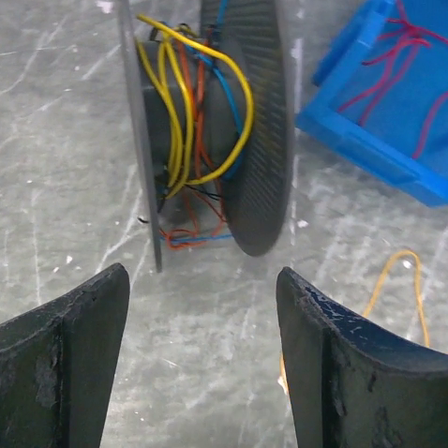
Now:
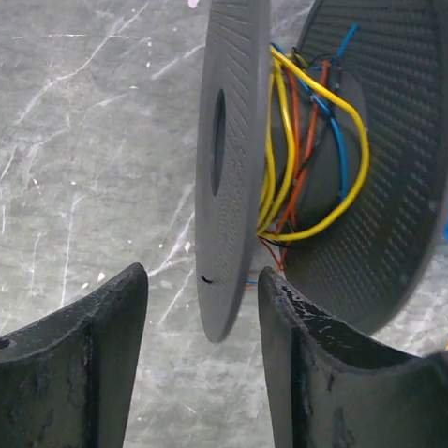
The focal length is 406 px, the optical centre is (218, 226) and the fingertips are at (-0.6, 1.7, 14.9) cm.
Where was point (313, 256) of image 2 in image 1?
[237, 194]
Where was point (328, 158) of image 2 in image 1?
[219, 101]
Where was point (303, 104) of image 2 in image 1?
[191, 63]
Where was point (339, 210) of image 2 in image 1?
[240, 144]
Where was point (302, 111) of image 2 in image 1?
[191, 68]
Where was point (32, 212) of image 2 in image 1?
out of view
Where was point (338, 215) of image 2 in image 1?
[241, 148]
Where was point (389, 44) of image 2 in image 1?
[246, 2]
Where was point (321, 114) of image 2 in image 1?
[206, 67]
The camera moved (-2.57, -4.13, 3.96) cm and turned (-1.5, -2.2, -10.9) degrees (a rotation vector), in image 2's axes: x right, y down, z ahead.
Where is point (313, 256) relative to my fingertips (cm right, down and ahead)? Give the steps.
In image 1: (237, 194)
Lens distortion: small
With the camera's turn undone = (237, 194) rotated by (1.5, 2.2, 10.9) degrees = (259, 189)
Disparity in y = 189 - 256 = -67 px
Pixels from centre = 189 - 226 = -37 px
Depth = (focal length · move down - pixels from centre · move ahead) / disparity = (406 · (-4.13) - (-37) · 3.96) / (-67) = (-1676.78 - (-146.52)) / (-67) = -1530.26 / (-67) = 22.8 cm
Right of the camera = (x - centre x) · depth / focal length = (313 - 218) · 22.8 / 406 = 5.3 cm
Down from the camera = (y - centre y) · depth / focal length = (256 - 226) · 22.8 / 406 = 1.7 cm
From the fingertips = (right, down, depth) - fingertips = (5.3, 1.7, 22.8) - (-0.6, 1.7, 14.9) = (5.9, 0.0, 7.9) cm
Between the fingers? no
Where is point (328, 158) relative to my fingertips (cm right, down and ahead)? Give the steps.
In image 1: (219, 101)
Lens distortion: small
With the camera's turn undone = (219, 101) rotated by (1.5, 2.2, 10.9) degrees = (259, 93)
Disparity in x = 259 - 328 = -69 px
Pixels from centre = 259 - 218 = 41 px
Depth = (focal length · move right - pixels from centre · move ahead) / disparity = (406 · (-2.57) - 41 · 3.96) / (-69) = (-1043.42 - 162.36) / (-69) = -1205.78 / (-69) = 17.5 cm
Right of the camera = (x - centre x) · depth / focal length = (328 - 218) · 17.5 / 406 = 4.7 cm
Down from the camera = (y - centre y) · depth / focal length = (158 - 226) · 17.5 / 406 = -2.9 cm
From the fingertips = (right, down, depth) - fingertips = (4.7, -2.9, 17.5) - (-0.6, 1.7, 14.9) = (5.3, -4.6, 2.6) cm
Between the fingers? no
